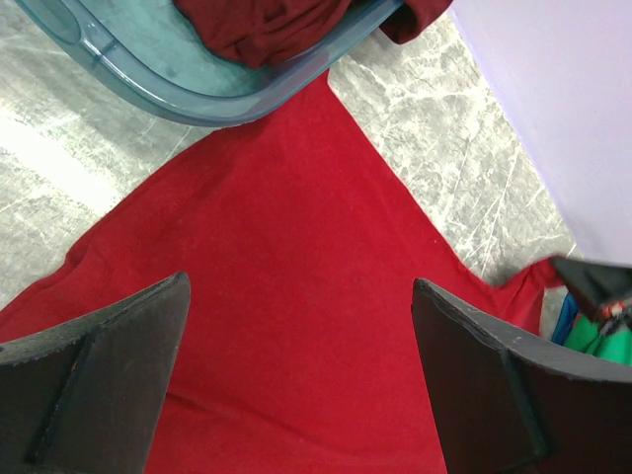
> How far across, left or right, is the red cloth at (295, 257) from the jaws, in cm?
left by 1.3 centimetres
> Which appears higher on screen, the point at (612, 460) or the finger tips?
the finger tips
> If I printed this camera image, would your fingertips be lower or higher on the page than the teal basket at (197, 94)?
lower
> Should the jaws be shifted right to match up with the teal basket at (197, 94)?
no
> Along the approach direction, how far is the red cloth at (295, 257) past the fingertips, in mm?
approx. 129 millimetres
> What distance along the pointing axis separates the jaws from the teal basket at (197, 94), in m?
approx. 0.117 metres
